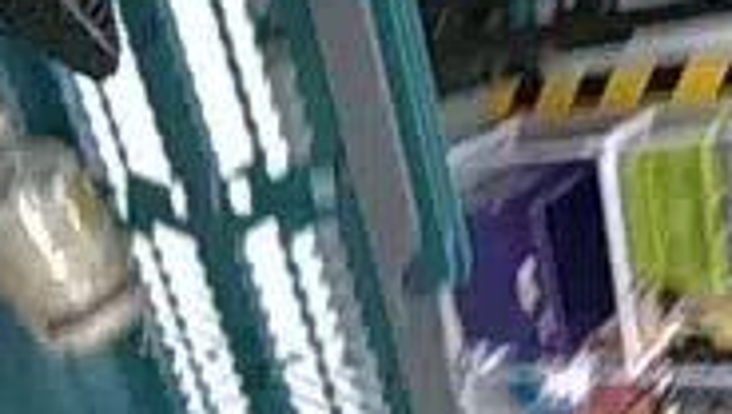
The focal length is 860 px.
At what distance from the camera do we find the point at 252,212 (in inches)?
16.75

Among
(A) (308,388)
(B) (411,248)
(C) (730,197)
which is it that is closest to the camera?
(B) (411,248)

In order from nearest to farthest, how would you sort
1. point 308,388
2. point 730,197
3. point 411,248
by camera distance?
point 411,248 < point 308,388 < point 730,197

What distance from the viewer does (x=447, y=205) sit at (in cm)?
35.9

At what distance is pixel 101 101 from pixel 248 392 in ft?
0.56

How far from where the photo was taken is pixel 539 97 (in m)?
2.23

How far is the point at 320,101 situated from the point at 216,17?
0.06 m

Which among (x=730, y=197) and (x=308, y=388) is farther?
(x=730, y=197)

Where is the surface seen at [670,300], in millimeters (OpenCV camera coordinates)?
(721, 220, 1963)

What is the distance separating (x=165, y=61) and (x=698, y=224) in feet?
5.15

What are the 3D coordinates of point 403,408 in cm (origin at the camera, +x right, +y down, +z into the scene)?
(1.9, 9.6, 40.5)

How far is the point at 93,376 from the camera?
50.9cm

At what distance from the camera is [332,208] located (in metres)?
0.39

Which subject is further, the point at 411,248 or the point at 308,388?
the point at 308,388

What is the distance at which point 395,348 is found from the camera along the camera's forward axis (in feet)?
1.29

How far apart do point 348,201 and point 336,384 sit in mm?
101

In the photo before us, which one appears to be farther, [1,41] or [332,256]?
[1,41]

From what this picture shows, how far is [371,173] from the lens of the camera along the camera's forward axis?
36.5cm

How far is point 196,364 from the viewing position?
496 mm

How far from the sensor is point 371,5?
341 millimetres

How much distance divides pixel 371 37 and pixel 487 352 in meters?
1.61

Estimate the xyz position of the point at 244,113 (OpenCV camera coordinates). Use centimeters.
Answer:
(-5.3, -4.1, 40.4)

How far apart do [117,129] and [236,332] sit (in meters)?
0.12
